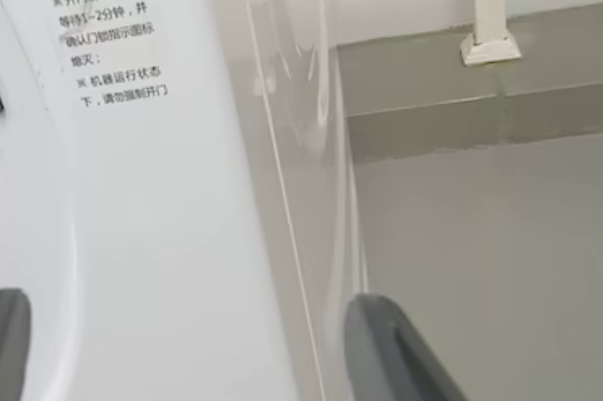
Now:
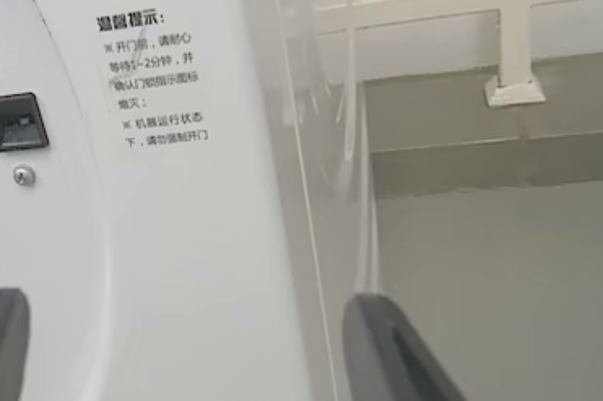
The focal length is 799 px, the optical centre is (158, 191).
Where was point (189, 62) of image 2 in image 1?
[142, 13]
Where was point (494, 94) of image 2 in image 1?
[470, 53]
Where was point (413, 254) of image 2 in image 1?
[393, 221]
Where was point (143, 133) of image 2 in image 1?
[99, 91]
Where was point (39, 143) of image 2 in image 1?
out of view
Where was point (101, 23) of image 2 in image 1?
out of view
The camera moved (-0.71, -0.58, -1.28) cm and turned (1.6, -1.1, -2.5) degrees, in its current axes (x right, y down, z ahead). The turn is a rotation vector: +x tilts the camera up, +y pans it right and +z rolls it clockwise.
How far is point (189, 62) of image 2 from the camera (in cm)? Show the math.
In image 1: (142, 13)
Lens distortion: small
Corrected for the turn = (142, 13) rotated by (-1.6, 1.1, 2.5) degrees = (165, 36)
Shift in y = 36 - 62 = -26 px
Pixels from centre = 36 - 191 = -155 px
Depth = (focal length × move down - pixels from centre × move ahead) / shift = (799 × (-0.58) - (-155) × (-1.28)) / (-26) = (-463.42 - 198.4) / (-26) = -661.82 / (-26) = 25.5 cm
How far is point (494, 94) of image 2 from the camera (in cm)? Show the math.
In image 1: (470, 53)
Lens distortion: small
Corrected for the turn = (470, 53) rotated by (-1.6, 1.1, 2.5) degrees = (492, 89)
Shift in y = 89 - 94 = -5 px, too small to triangulate
Depth ≈ 103.4 cm
